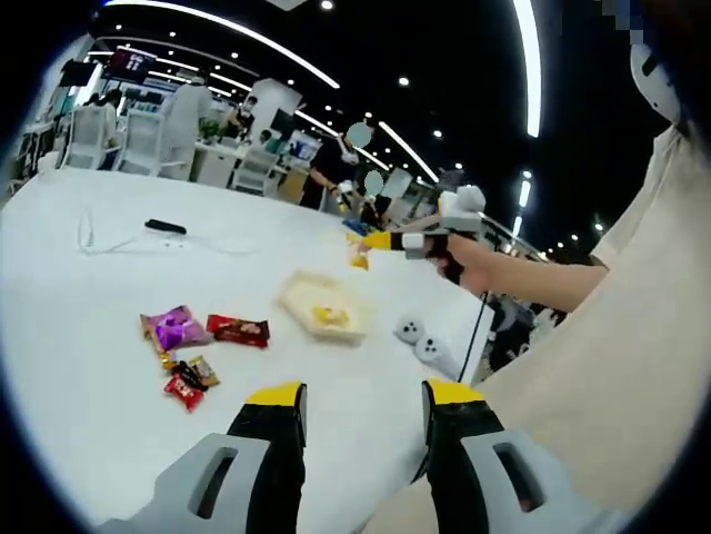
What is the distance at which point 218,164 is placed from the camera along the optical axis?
7.042ft

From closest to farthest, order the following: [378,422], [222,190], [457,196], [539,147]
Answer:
1. [378,422]
2. [457,196]
3. [222,190]
4. [539,147]

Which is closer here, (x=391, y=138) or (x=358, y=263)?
(x=358, y=263)

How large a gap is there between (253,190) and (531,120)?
3344 millimetres

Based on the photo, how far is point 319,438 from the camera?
0.775ft

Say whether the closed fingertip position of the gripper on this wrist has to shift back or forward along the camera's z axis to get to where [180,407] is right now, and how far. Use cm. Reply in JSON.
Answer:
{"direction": "forward", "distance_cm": 4.6}

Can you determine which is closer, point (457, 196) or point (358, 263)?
point (457, 196)

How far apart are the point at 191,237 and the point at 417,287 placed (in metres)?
0.87

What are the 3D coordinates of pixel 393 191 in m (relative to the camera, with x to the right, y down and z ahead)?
(0.756, -1.806, 5.067)

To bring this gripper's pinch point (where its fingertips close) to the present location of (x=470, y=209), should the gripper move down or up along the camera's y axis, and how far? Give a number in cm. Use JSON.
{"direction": "up", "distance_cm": 14.5}

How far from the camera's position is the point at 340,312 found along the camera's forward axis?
0.50m

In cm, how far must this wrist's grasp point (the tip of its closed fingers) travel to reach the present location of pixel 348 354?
31.0

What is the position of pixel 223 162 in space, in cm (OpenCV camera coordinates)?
(-157.9, -126.2, 218.5)

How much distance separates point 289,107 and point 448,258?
5.90 metres

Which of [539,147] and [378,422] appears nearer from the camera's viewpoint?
[378,422]

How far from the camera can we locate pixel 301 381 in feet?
1.02

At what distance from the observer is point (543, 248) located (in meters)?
4.30

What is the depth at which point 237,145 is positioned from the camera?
294.7 cm

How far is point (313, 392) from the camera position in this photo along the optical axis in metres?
0.30

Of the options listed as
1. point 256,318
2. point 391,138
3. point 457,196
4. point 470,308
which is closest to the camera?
point 457,196

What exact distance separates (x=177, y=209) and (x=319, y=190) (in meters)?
1.09

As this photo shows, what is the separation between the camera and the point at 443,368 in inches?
19.99

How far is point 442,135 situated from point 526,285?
494.2cm

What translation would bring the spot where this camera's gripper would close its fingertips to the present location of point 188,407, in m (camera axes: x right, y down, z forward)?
(-0.184, 0.097, 0.048)

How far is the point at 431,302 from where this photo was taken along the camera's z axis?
0.94 metres

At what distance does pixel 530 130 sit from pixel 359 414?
2839 millimetres

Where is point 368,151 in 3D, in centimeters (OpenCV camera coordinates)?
(18.2, -273.7, 488.3)
